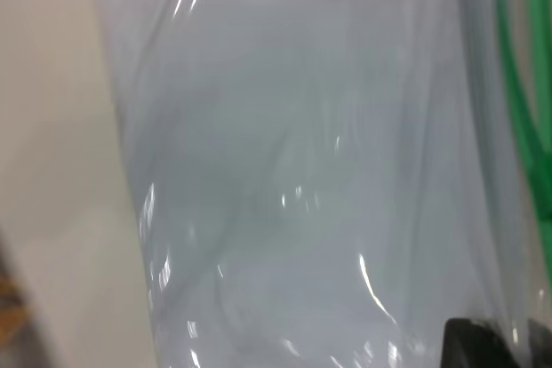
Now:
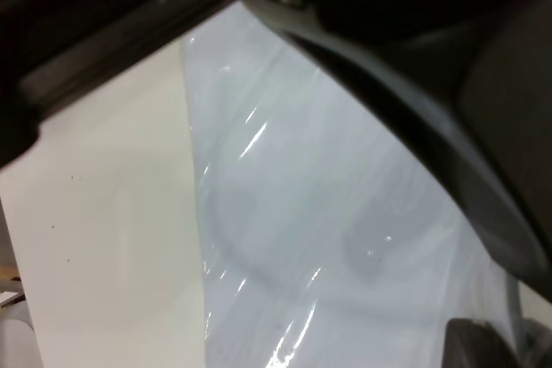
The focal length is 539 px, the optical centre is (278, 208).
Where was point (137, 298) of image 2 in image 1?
[79, 189]
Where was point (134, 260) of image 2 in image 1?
[67, 156]
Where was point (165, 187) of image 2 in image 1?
[74, 75]
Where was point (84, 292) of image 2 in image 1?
[35, 203]
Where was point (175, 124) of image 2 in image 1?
[66, 11]
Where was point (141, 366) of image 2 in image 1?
[100, 250]
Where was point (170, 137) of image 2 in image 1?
[65, 26]
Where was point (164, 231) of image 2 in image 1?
[85, 117]
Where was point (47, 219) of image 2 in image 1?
out of view
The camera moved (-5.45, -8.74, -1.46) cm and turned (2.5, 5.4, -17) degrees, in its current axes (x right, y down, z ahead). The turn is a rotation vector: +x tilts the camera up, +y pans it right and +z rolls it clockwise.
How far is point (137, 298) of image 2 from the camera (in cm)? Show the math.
Match in image 1: (79, 189)
Lens distortion: small
With the camera's turn undone = (79, 189) rotated by (-2.5, -5.4, 17) degrees = (32, 145)
Disparity in y = 145 − 298 = -153 px
Pixels from centre = 145 − 208 = -63 px
Depth = (focal length × move down − pixels from centre × move ahead) / disparity = (539 × (-8.74) − (-63) × (-1.46)) / (-153) = (-4710.86 − 91.98) / (-153) = -4802.84 / (-153) = 31.4 cm
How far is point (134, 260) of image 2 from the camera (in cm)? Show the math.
Match in image 1: (67, 156)
Lens distortion: small
With the camera's turn undone = (67, 156) rotated by (-2.5, -5.4, 17) degrees = (30, 109)
Disparity in y = 109 − 260 = -151 px
Pixels from centre = 109 − 208 = -99 px
Depth = (focal length × move down − pixels from centre × move ahead) / disparity = (539 × (-8.74) − (-99) × (-1.46)) / (-151) = (-4710.86 − 144.54) / (-151) = -4855.4 / (-151) = 32.2 cm
